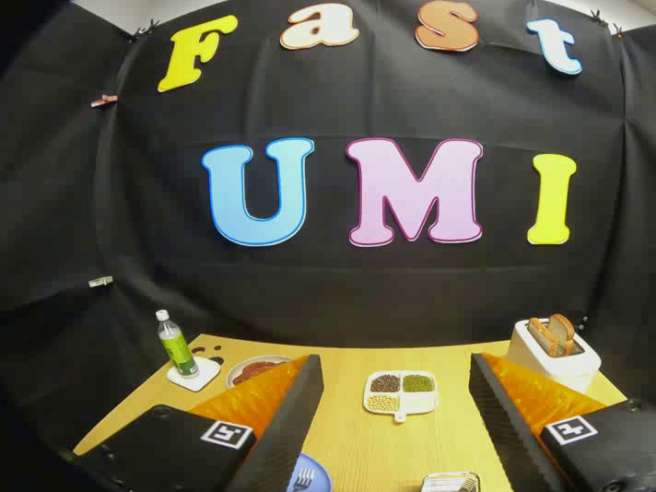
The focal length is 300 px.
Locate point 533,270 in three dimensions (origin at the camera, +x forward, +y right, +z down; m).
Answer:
(0.730, 0.588, 0.086)

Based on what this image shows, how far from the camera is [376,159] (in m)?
0.74

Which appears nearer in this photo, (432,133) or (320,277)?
(432,133)

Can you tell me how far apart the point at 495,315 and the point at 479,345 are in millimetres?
119

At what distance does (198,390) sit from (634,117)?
1636mm

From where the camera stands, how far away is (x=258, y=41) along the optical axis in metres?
0.71

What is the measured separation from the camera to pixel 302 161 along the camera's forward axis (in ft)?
2.52

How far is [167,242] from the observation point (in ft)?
2.93

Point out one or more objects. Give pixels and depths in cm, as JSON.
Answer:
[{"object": "white coaster", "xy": [193, 374], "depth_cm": 67.9}, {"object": "wooden worktop", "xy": [372, 451], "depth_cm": 41.3}, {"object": "white toaster", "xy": [555, 356], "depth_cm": 37.0}, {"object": "white divided dish", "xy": [402, 393], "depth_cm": 55.5}]

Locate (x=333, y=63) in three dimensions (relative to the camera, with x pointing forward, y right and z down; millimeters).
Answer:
(699, -20, -579)

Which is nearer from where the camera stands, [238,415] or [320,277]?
[238,415]

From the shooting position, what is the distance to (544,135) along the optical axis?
25.41 inches

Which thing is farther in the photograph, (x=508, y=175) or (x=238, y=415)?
(x=508, y=175)

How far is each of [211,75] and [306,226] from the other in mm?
639

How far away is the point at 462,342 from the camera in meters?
0.81

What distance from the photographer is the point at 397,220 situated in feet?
2.50

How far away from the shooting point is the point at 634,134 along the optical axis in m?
0.54

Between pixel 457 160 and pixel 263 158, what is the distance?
516 millimetres
